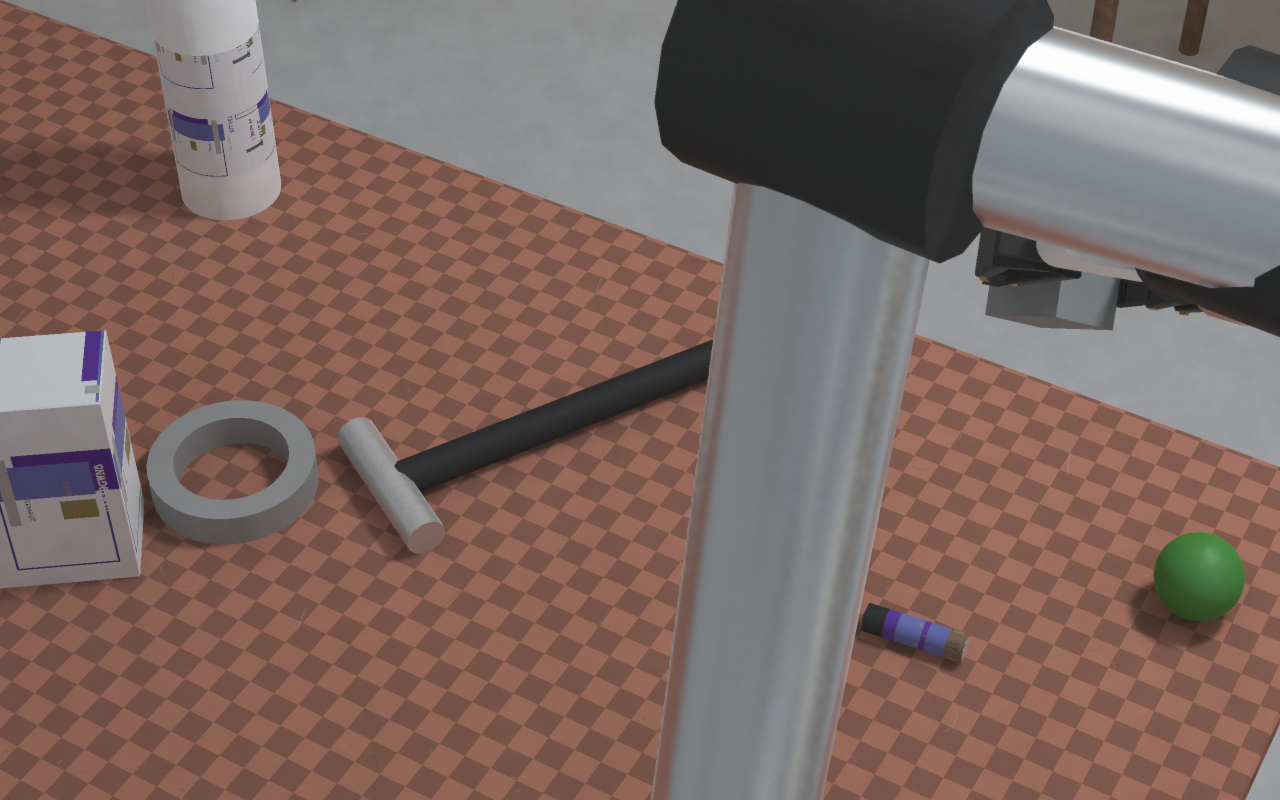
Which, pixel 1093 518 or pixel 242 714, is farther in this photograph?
pixel 1093 518

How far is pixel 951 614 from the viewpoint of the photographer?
1396 mm

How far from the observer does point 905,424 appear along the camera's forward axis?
1.519 m

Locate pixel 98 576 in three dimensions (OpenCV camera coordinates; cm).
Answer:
(-34.5, 11.2, 141.3)

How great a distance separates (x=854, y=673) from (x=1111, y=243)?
2.128 feet

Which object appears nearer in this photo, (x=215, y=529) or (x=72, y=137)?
(x=215, y=529)

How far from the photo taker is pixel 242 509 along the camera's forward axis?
142.8 cm

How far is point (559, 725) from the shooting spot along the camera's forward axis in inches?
52.47

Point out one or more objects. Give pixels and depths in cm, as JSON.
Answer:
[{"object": "ball", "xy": [1199, 576], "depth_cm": 135.5}]

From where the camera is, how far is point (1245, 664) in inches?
53.82

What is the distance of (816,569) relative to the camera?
82.7 cm

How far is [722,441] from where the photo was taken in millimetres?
810

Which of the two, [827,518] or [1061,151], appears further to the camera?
[827,518]

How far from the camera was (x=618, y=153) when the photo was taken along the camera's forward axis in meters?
2.941

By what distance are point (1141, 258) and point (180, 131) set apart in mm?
1019

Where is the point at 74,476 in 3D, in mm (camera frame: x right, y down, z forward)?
(-344, 47, 1350)

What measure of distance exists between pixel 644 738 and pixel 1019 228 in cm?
64.1

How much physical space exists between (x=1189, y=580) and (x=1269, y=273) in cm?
63.0
